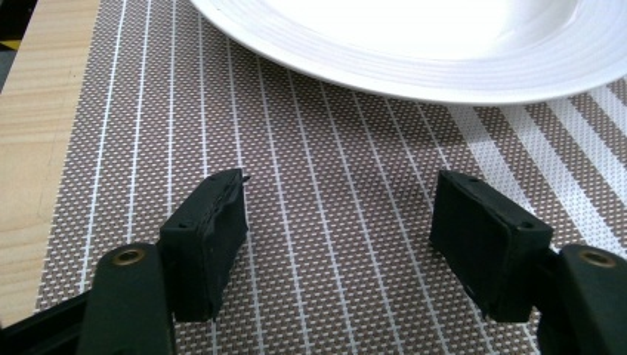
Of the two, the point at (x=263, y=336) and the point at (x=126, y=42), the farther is the point at (x=126, y=42).
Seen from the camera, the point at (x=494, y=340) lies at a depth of 9.0 cm.
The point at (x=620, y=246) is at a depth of 10.6 cm.
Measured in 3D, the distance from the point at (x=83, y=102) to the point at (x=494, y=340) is 17.0 cm.
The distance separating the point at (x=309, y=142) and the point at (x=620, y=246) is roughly 11.1 cm.
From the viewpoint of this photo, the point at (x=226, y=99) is 13.4 cm away.
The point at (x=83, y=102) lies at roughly 13.1 cm from the camera.
